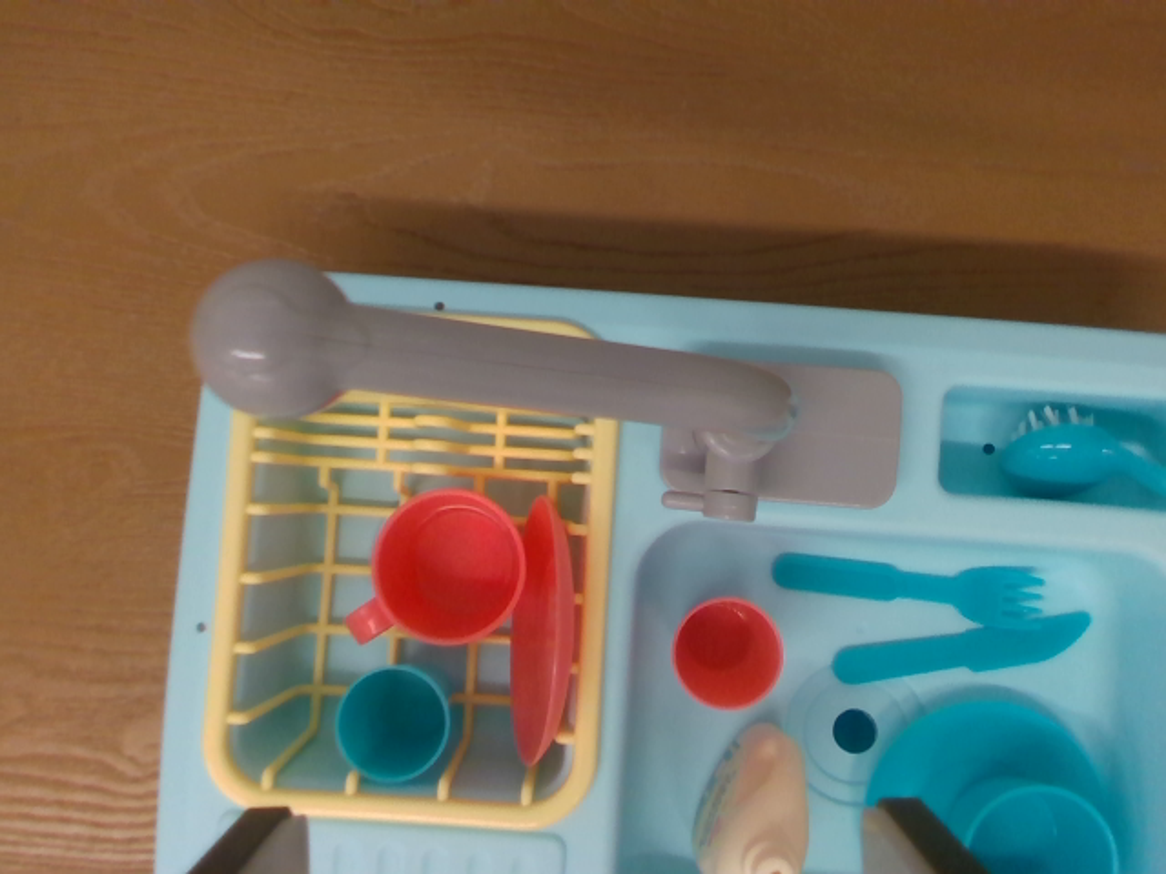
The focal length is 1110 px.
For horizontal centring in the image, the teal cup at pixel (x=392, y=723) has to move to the right.
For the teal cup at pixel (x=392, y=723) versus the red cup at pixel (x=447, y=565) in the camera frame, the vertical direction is down.
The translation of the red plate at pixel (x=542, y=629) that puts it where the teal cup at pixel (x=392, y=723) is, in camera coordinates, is 6.1 centimetres left, 4.3 centimetres down and 3.8 centimetres forward.
